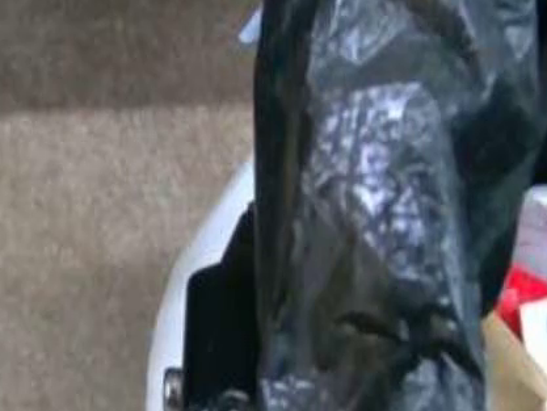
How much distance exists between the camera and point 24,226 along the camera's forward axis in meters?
0.402

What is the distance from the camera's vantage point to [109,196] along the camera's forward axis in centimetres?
43.1

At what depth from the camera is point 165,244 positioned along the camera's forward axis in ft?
1.438

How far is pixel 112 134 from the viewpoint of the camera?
444mm

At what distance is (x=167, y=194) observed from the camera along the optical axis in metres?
0.449

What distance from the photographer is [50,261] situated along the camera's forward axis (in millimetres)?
403

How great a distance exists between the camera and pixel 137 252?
0.429 meters

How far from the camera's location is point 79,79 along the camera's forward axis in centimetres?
44.5
